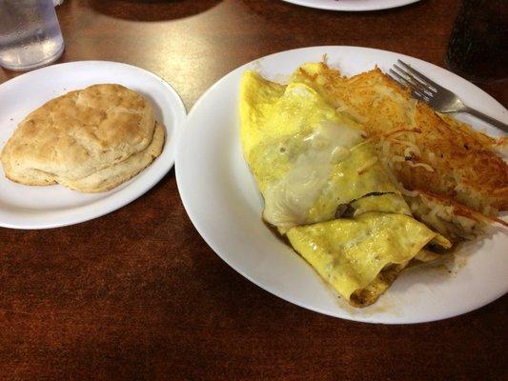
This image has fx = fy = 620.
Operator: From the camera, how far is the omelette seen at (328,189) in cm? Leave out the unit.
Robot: 41.2
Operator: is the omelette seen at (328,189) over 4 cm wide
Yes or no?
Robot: Yes.
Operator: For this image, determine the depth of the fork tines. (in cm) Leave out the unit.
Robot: 49.0
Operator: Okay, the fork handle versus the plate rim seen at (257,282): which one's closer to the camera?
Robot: plate rim
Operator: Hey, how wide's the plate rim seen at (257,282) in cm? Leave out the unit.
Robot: 20.0
